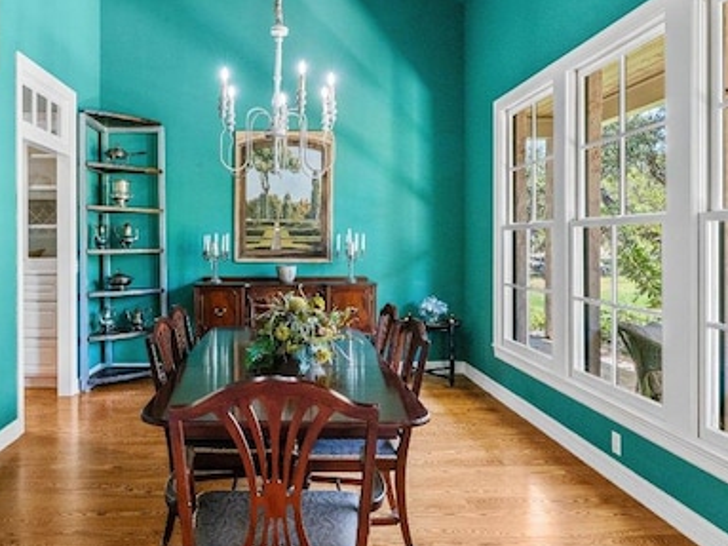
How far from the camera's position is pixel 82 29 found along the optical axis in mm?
4719

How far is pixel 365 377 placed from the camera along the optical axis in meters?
2.36

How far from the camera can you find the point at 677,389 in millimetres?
2843

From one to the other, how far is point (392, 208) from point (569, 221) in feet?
6.94

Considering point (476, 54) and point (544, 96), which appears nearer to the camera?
point (544, 96)

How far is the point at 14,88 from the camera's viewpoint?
344 centimetres

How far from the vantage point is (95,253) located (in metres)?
4.76

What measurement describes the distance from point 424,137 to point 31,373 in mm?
4224

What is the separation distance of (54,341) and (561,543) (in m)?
4.15

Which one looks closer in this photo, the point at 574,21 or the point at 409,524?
the point at 409,524

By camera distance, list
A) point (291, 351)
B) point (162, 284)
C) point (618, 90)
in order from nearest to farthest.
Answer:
1. point (291, 351)
2. point (618, 90)
3. point (162, 284)

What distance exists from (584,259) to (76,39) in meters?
4.32

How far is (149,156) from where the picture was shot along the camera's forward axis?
5294 mm

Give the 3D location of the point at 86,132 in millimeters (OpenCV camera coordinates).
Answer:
(-2378, -1206, 4647)

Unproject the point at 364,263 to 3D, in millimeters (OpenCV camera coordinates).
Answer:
(-27, -101, 5683)

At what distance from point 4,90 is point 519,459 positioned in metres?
3.85

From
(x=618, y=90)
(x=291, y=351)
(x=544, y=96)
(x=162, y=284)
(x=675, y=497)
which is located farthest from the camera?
(x=162, y=284)

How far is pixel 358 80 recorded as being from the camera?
5.56 m

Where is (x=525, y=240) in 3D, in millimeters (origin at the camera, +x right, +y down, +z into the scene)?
(1215, -260, 4679)

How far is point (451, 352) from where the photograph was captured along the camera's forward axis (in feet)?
17.5

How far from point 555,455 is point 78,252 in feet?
12.6

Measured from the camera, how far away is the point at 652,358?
10.4 ft

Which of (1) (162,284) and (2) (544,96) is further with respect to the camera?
(1) (162,284)
